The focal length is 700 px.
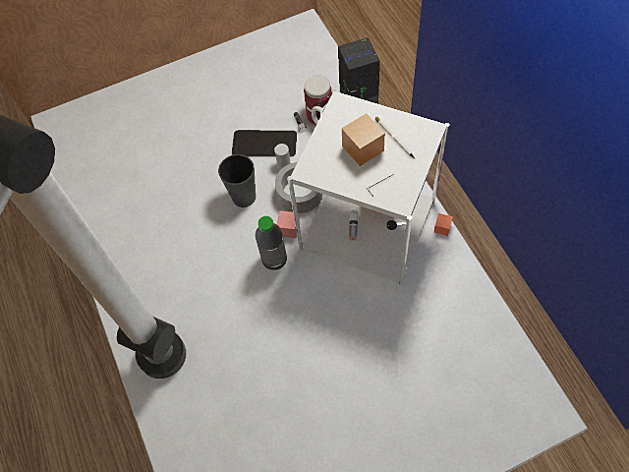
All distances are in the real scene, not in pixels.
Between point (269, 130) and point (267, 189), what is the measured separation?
15.7 centimetres

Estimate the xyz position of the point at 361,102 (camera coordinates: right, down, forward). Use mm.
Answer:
(88, -252, 1331)

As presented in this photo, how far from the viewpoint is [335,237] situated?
4.917 ft

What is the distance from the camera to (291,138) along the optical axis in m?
1.636

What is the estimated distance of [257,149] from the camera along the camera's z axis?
1.626 meters

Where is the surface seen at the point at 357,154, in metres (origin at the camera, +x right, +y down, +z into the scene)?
(0.076, -0.143, 1.244)

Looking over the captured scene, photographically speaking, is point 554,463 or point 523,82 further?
point 554,463

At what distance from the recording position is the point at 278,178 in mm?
1539

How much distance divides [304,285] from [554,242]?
78.3cm

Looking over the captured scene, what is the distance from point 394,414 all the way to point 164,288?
1.774 feet

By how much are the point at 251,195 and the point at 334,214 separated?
186mm

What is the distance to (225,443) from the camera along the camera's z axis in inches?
52.26

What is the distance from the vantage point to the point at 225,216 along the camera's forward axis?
155.7 centimetres

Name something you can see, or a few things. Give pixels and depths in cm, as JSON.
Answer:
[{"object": "bottle", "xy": [270, 244], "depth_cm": 138.9}, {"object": "box", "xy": [359, 70], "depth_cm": 149.2}, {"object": "cup", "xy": [236, 174], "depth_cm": 154.5}, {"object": "block", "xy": [287, 223], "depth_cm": 149.4}]

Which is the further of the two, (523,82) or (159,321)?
(523,82)

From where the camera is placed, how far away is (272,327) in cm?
143.0

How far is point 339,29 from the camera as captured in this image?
2681mm
